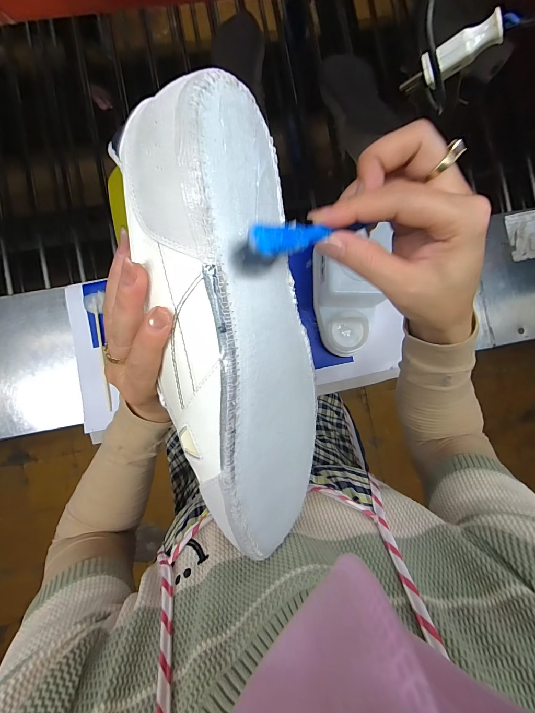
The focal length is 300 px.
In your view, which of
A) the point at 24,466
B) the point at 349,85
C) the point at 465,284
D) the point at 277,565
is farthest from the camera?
the point at 24,466

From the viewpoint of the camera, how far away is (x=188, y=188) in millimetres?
131

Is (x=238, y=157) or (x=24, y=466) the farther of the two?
(x=24, y=466)

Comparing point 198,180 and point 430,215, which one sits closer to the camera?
point 198,180

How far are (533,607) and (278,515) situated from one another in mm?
146

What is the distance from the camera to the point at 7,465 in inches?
49.14

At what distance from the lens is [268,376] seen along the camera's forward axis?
0.569ft

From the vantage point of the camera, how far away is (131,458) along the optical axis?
0.285 m

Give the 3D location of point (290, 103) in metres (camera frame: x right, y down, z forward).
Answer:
(0.069, -0.754, 0.896)

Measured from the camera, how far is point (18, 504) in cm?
124.9

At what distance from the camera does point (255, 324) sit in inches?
6.39

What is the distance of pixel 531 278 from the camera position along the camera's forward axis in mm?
563

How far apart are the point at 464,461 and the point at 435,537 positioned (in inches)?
3.97

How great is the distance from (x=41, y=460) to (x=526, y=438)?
2.174m

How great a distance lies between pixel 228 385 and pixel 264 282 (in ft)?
0.197

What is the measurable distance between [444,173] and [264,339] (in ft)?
0.445

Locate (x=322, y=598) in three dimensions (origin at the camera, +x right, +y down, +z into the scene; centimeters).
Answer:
(3.2, 14.2, 17.7)

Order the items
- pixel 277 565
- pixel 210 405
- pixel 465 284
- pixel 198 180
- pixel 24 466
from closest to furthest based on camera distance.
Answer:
pixel 198 180 < pixel 210 405 < pixel 465 284 < pixel 277 565 < pixel 24 466

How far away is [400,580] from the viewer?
0.189 m

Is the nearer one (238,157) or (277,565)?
(238,157)

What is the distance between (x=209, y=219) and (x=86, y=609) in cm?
28.7

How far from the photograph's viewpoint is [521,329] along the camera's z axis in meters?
0.553

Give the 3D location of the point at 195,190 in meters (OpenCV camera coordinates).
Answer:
(-0.031, -0.072, 0.131)
